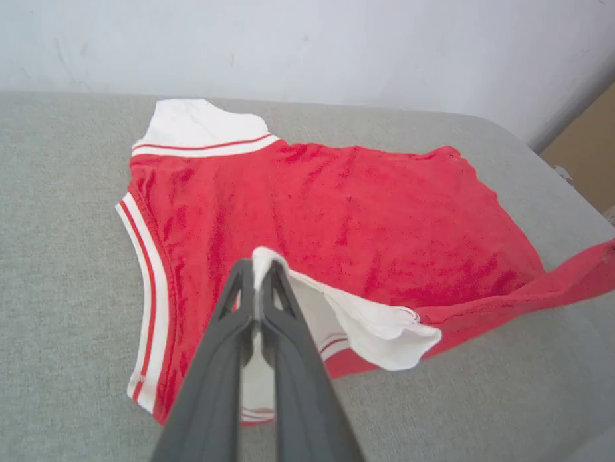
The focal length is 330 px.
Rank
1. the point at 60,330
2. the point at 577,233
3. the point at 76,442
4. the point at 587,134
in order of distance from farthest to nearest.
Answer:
1. the point at 587,134
2. the point at 577,233
3. the point at 60,330
4. the point at 76,442

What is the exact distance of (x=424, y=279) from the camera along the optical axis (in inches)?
12.82

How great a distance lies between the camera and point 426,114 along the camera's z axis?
1.941ft

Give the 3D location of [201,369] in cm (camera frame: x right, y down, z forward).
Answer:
(-2.1, 2.7, 6.3)

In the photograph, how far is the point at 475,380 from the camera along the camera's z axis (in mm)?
302

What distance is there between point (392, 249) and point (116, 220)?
255 millimetres

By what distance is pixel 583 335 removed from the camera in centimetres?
38.2

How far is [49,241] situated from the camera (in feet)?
0.754

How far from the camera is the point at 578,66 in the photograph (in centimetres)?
88.6

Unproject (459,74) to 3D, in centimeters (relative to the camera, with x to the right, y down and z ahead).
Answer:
(34.2, -35.3, 76.7)

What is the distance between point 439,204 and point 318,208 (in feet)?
0.516

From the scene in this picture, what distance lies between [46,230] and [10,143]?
0.425 ft

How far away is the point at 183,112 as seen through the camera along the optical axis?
1.250 ft

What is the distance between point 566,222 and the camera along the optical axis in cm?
48.8

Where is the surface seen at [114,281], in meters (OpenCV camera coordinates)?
(-0.142, 0.038, 0.228)

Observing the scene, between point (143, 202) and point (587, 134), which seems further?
point (587, 134)

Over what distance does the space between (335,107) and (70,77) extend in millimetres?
425

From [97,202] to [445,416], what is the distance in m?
0.340

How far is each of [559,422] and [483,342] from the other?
10.0 centimetres

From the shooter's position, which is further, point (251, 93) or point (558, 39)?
point (558, 39)

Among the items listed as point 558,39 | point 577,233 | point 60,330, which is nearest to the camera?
point 60,330

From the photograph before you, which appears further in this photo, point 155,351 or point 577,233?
point 577,233

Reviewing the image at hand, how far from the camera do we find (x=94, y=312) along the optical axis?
0.212 metres
